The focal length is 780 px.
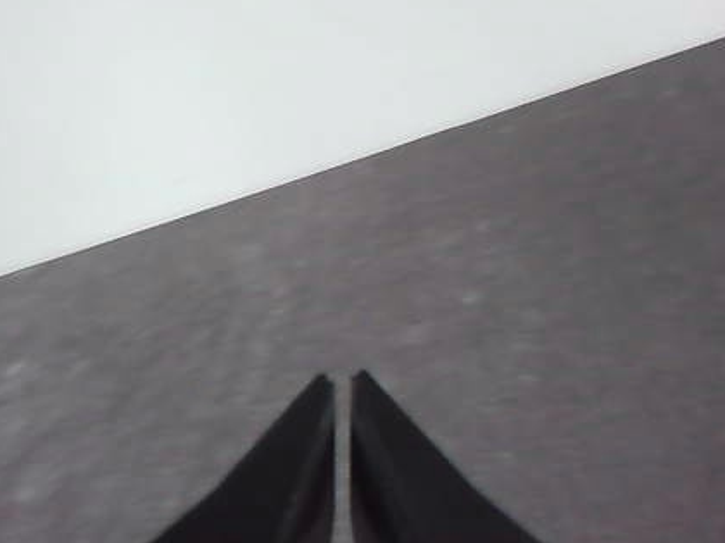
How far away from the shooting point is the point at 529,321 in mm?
487

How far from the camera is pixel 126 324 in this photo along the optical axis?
26.45 inches

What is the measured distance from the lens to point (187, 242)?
0.77 m

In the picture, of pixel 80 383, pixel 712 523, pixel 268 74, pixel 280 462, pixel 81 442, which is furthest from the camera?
pixel 268 74

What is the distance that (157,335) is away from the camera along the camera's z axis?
637 millimetres

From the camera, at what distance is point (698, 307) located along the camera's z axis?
0.45m

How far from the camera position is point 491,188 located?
2.081 ft

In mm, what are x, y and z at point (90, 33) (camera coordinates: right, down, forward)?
(-256, -225, 714)

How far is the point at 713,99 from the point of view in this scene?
619 mm

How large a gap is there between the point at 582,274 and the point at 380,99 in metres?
0.31

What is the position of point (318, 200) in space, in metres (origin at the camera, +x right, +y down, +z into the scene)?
(-0.042, -0.067, 0.734)

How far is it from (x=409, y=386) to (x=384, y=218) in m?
0.21

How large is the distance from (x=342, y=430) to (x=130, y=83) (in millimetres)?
444

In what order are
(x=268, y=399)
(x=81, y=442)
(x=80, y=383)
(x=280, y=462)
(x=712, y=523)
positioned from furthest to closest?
(x=80, y=383), (x=81, y=442), (x=268, y=399), (x=712, y=523), (x=280, y=462)

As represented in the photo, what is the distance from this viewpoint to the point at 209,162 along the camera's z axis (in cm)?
78.5

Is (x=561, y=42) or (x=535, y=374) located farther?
(x=561, y=42)

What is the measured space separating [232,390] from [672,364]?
0.919 feet

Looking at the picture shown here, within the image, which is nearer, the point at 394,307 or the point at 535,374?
the point at 535,374

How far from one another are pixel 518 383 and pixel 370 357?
0.347ft

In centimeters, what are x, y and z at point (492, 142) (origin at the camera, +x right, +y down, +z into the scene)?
(11.8, -11.7, 69.9)

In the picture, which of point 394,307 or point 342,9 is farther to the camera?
point 342,9

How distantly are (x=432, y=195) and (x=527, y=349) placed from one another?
8.82 inches

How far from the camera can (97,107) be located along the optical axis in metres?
0.76
